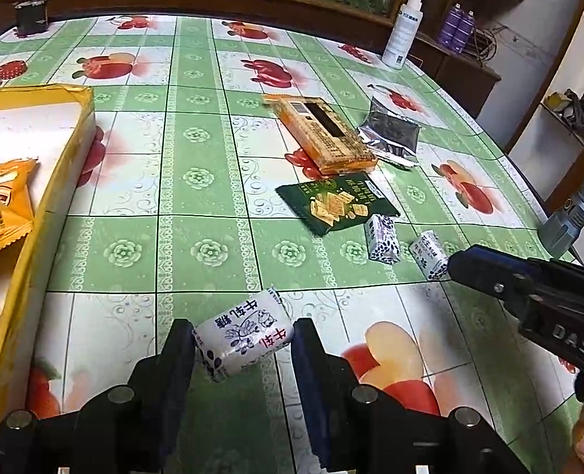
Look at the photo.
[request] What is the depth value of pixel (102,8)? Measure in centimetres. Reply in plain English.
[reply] Its depth is about 88.7 cm.
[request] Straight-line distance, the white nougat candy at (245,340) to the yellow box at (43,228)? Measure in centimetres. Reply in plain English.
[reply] Somewhere around 11.1 cm.
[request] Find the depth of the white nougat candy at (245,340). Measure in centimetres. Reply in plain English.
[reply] Close to 11.2 cm.
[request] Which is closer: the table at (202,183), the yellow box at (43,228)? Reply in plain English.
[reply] The yellow box is nearer the lens.
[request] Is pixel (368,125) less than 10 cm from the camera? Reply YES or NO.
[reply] NO.
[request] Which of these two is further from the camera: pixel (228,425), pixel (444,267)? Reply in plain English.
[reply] Probably pixel (444,267).
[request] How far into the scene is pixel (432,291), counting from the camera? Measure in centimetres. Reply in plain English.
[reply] Roughly 24.2 cm from the viewpoint.
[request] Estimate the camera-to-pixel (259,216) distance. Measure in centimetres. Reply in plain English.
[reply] About 24.0 cm.
